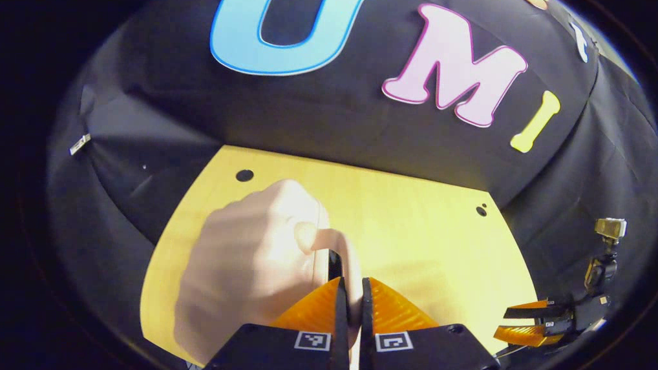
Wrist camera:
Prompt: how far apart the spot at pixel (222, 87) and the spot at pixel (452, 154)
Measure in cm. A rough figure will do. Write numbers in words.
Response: Seventy-one centimetres

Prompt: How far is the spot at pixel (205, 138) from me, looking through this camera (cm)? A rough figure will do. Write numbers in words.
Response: Sixty-one centimetres

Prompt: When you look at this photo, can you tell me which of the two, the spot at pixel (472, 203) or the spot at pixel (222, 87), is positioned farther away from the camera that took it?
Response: The spot at pixel (472, 203)

